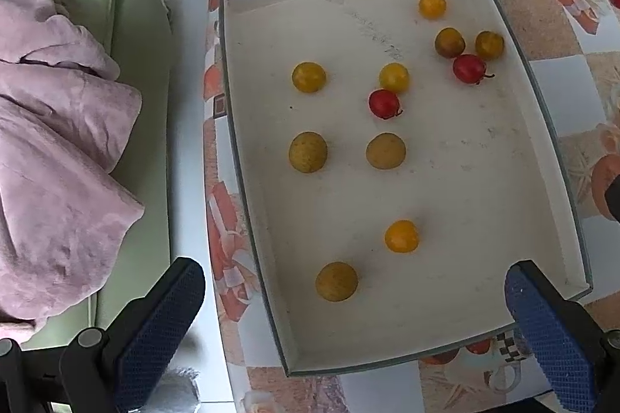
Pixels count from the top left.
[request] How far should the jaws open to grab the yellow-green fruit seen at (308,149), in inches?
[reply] Close to 1.0 in.
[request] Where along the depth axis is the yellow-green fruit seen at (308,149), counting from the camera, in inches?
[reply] I'd estimate 9.3 in.
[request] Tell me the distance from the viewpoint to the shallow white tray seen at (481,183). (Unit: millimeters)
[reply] Depth: 244 mm.
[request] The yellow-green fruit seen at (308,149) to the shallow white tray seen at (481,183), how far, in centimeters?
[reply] About 12.2 cm, straight-line.
